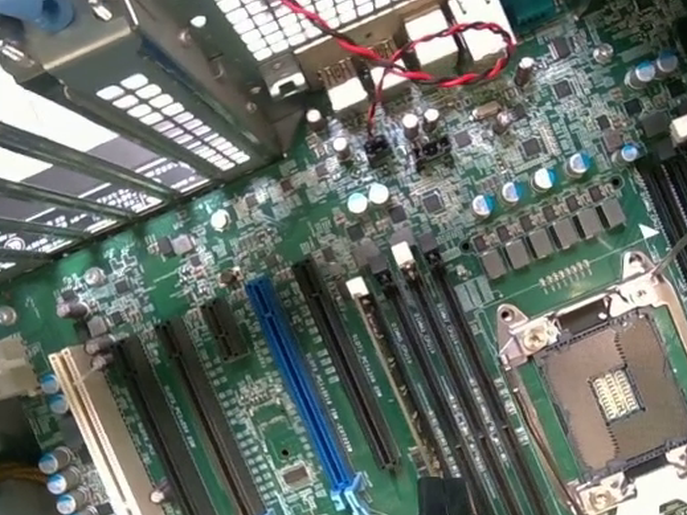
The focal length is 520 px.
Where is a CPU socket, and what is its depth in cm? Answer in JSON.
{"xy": [618, 399], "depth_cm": 21.4}
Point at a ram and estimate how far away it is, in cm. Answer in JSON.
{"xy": [384, 358], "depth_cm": 21.5}
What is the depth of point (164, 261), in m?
0.218
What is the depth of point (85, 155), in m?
0.150
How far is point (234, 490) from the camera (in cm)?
21.0
